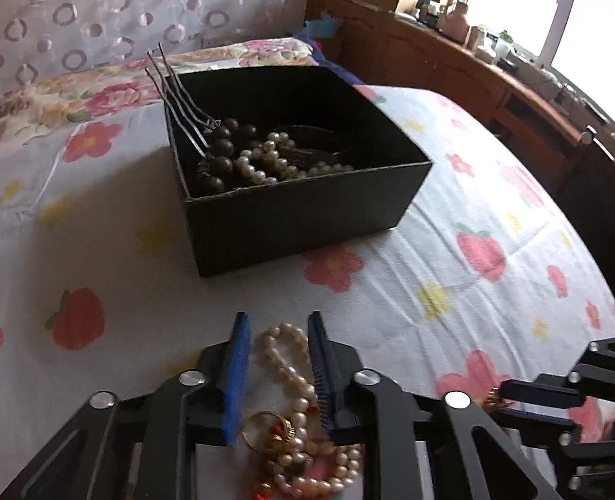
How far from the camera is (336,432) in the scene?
0.06 m

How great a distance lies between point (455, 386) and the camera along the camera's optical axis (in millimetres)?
134

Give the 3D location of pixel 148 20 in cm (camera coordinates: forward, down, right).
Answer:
(116.4, -133.9, -88.2)

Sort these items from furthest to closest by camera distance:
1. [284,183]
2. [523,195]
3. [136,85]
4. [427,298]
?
[136,85], [523,195], [427,298], [284,183]

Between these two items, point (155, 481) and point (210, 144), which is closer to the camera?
point (155, 481)

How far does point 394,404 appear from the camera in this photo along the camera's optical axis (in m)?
0.07

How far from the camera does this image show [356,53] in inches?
57.68

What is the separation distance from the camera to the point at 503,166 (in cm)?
29.0

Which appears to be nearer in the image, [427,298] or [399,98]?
[427,298]

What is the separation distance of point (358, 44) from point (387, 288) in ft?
5.79

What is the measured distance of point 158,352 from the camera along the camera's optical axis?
0.12m

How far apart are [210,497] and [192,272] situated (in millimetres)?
109

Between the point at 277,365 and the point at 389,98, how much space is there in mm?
320

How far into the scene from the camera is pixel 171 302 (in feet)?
0.44

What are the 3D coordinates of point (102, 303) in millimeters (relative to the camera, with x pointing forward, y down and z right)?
(123, 28, -102)

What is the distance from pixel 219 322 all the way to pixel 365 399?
0.08 m

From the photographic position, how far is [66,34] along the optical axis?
908mm

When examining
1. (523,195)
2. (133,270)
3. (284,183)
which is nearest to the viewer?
(284,183)

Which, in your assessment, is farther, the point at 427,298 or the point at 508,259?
the point at 508,259

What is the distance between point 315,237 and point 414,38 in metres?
1.50

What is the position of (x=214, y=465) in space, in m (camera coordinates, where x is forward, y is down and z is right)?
(0.095, 0.089, -0.036)

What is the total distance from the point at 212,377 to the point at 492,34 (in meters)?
1.85

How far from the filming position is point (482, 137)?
321 mm
